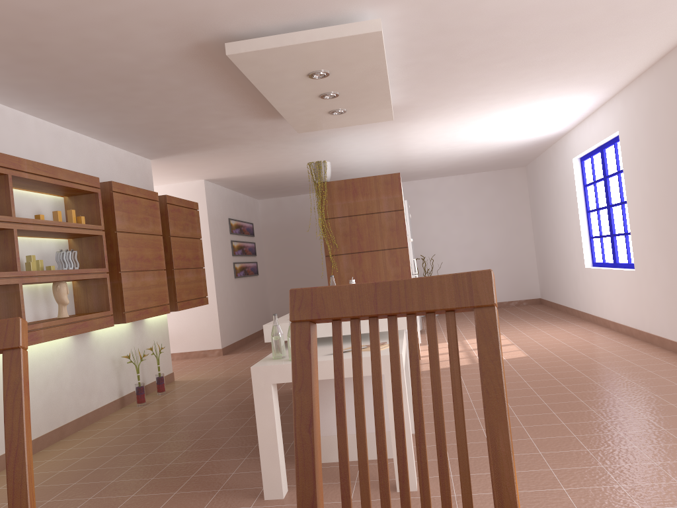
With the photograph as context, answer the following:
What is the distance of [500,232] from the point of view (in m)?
10.7

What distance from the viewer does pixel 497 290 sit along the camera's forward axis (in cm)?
1071

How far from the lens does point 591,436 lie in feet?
10.6

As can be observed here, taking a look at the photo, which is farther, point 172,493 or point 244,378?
point 244,378

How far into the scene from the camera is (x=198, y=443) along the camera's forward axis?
3.95 meters

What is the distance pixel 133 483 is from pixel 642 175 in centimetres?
499

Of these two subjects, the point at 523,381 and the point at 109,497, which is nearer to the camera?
the point at 109,497

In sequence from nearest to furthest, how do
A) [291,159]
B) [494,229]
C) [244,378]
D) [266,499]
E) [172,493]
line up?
1. [266,499]
2. [172,493]
3. [244,378]
4. [291,159]
5. [494,229]

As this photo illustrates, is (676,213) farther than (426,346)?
No

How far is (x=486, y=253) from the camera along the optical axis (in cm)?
1074

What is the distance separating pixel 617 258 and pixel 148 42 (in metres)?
5.59

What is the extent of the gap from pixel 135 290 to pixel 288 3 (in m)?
3.00

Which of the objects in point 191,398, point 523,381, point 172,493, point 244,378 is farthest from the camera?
point 244,378

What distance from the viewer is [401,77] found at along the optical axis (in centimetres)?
460

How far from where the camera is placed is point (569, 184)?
7.96 m

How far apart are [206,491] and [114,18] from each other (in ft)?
8.22

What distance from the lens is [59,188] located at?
432 cm

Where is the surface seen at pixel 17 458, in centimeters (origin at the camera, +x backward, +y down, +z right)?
(-100, 35, -55)

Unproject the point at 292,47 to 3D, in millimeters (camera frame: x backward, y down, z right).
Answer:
(-3354, -1182, -263)

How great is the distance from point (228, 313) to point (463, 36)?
5913mm

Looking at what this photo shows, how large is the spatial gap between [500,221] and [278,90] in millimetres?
7412

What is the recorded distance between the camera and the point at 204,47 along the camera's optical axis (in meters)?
3.57

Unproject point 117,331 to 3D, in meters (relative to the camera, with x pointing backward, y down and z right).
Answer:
(-5.46, 0.72, -2.06)
